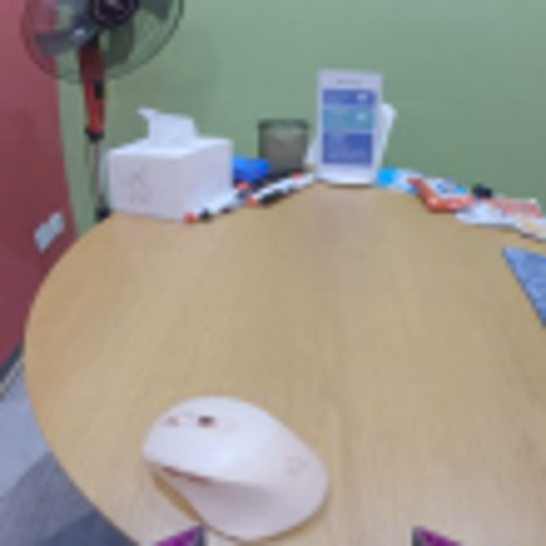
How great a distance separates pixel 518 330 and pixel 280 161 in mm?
480

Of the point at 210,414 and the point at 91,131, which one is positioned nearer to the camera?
the point at 210,414

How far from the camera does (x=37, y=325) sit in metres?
0.38

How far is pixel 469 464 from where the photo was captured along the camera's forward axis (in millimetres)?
242

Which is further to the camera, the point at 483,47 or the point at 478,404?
the point at 483,47

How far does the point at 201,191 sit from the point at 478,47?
119.5 cm

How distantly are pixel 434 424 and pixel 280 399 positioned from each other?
4.35 inches

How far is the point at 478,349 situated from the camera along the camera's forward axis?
0.35 m

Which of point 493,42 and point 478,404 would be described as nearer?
point 478,404

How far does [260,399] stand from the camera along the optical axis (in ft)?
0.97

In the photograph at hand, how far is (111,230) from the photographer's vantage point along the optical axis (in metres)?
0.57

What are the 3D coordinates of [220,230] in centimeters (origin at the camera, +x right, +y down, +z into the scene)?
(-6.6, -5.5, 55.1)

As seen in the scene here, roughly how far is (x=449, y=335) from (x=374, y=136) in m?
0.44

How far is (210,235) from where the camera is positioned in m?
0.54

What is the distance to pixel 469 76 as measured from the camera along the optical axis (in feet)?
4.15

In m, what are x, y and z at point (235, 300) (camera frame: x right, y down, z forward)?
(-0.035, 0.025, 0.408)

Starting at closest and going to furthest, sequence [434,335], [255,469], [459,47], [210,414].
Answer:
[255,469] → [210,414] → [434,335] → [459,47]

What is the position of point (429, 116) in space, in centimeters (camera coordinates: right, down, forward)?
(51.3, -56.6, 136.7)

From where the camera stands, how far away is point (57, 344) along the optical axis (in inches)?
13.87

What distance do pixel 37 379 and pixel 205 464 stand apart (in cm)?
19.3

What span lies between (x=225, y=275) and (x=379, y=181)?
1.395 ft

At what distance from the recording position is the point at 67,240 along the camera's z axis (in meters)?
1.70

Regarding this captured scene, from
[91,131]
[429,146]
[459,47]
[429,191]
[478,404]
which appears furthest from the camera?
[429,146]
